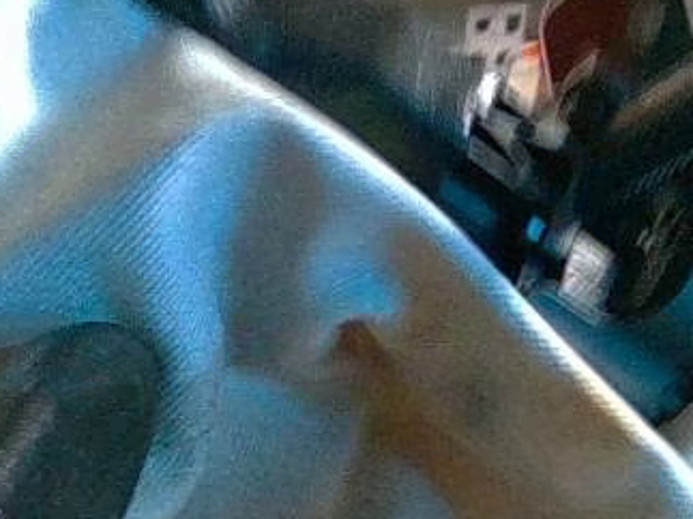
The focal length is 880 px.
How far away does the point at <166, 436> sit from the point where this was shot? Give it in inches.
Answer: 3.8
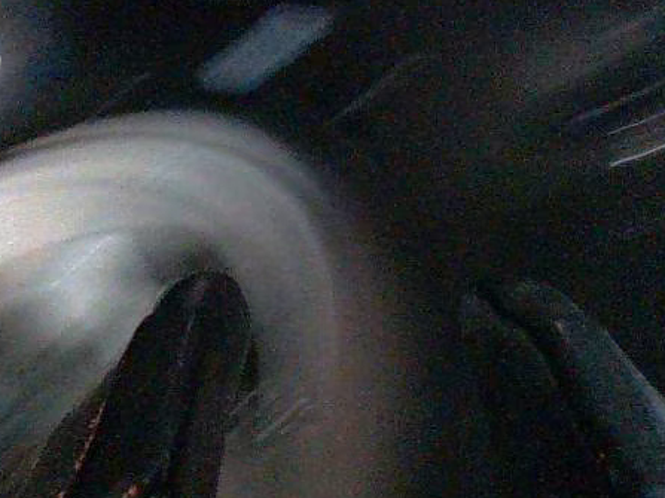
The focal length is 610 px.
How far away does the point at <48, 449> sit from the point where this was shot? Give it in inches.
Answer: 2.5
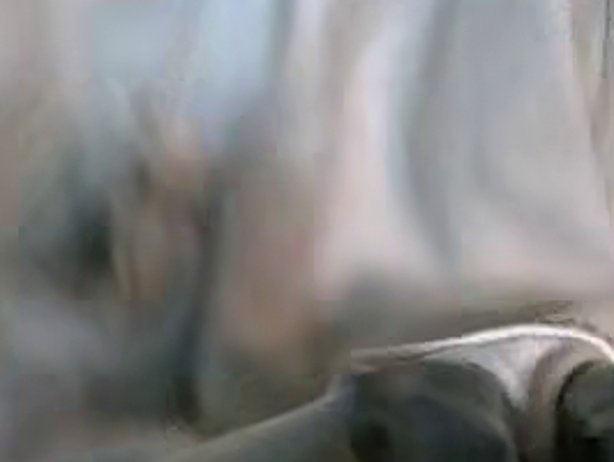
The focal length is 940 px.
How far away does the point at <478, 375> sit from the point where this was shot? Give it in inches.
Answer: 3.6
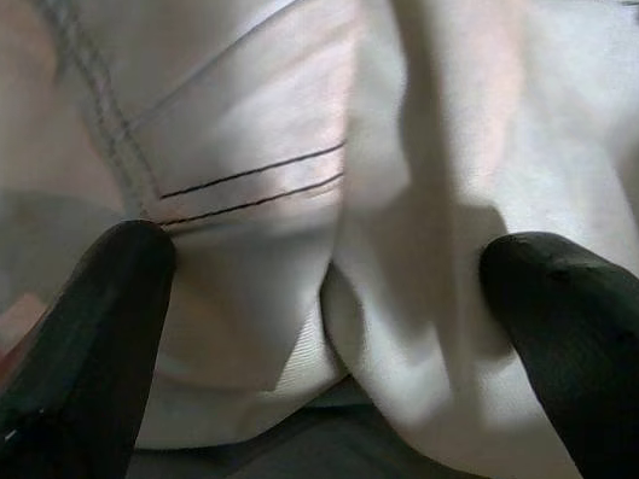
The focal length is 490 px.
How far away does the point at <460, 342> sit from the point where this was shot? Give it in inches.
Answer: 4.0
